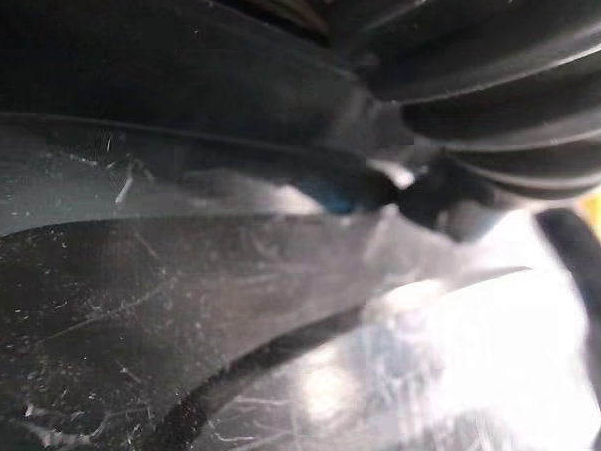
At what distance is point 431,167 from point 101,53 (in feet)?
0.435

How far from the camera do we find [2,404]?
8.0 centimetres

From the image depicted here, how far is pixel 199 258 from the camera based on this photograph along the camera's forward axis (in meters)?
0.113

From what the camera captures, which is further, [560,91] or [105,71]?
[105,71]

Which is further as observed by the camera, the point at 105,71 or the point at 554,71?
the point at 105,71

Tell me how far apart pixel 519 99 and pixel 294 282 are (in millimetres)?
94

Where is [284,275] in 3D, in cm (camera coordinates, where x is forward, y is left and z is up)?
(12.5, 0.6, -2.1)

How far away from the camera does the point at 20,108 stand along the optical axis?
103 millimetres

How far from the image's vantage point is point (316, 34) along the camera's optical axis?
115 mm

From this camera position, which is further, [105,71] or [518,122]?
[105,71]

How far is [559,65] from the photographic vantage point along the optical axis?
0.179ft

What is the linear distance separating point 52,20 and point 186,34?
0.038 meters

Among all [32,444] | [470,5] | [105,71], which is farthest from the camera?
[105,71]

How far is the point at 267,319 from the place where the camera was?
117 millimetres

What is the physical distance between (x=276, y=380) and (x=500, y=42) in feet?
0.380

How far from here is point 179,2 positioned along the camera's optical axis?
0.345 feet

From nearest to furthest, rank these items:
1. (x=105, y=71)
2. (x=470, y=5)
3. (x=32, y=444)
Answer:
(x=470, y=5), (x=32, y=444), (x=105, y=71)

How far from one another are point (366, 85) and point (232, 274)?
0.261 feet

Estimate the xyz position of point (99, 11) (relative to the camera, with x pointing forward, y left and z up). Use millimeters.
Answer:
(96, 61, 65)

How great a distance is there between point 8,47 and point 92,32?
0.077ft

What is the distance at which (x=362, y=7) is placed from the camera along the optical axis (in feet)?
0.185

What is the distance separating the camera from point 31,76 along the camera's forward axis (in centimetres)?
10.0

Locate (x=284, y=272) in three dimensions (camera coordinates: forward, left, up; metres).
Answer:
(0.126, 0.006, -0.020)
